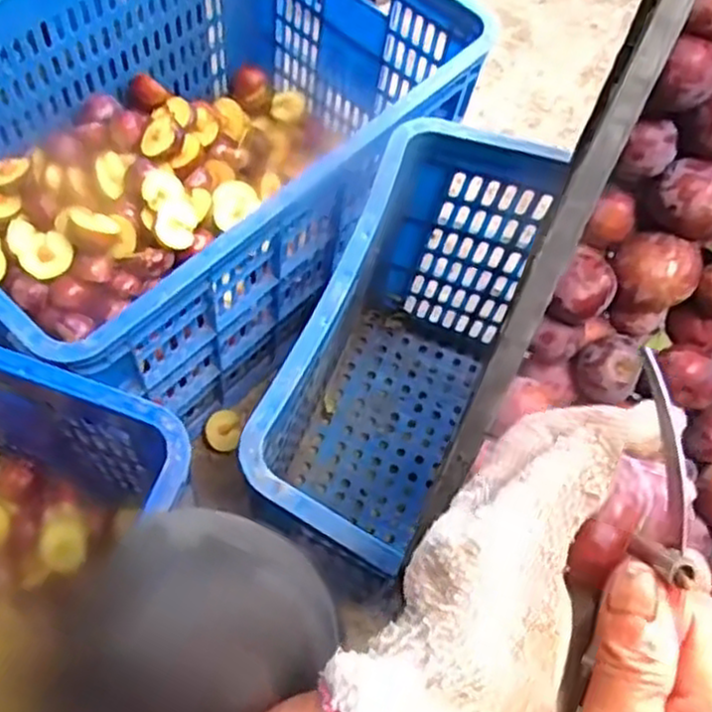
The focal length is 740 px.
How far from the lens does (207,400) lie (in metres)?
0.810

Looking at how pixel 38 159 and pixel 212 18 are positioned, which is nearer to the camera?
pixel 38 159

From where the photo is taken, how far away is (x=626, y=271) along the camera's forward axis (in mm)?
579

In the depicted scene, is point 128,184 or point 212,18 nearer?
point 128,184

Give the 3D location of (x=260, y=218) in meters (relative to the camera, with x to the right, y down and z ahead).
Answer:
(-0.079, -0.112, 0.608)

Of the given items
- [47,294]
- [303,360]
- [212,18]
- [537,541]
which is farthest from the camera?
[212,18]

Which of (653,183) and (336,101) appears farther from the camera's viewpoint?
(336,101)

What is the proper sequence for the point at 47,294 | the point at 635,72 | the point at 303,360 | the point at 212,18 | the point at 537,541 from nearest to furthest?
1. the point at 537,541
2. the point at 635,72
3. the point at 303,360
4. the point at 47,294
5. the point at 212,18

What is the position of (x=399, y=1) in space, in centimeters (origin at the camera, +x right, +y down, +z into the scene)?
(4.5, -38.0, 82.1)

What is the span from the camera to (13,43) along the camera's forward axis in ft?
2.510

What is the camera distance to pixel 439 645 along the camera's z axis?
24.0 centimetres

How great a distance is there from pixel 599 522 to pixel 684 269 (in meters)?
0.365

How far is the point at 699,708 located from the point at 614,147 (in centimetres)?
27.8

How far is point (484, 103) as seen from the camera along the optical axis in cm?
114.7

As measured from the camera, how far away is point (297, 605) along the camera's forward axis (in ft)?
0.960

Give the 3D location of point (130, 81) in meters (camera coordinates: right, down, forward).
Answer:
(-0.283, -0.340, 0.923)

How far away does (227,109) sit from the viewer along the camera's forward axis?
3.281ft

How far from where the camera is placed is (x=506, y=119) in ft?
3.744

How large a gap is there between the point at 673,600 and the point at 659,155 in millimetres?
388

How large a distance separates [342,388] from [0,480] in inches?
15.31

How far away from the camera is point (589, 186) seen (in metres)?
0.410

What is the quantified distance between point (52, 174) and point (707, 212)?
66.6 cm
